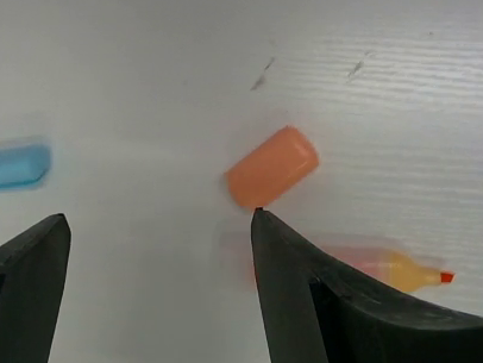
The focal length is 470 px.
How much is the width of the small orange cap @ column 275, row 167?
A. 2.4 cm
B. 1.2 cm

A

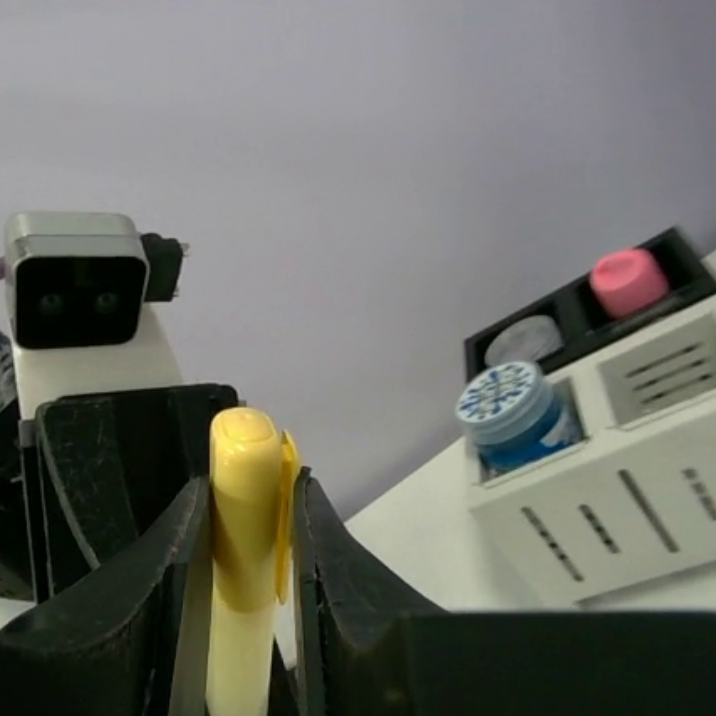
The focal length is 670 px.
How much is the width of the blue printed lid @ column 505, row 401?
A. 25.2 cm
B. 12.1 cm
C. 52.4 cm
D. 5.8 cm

D

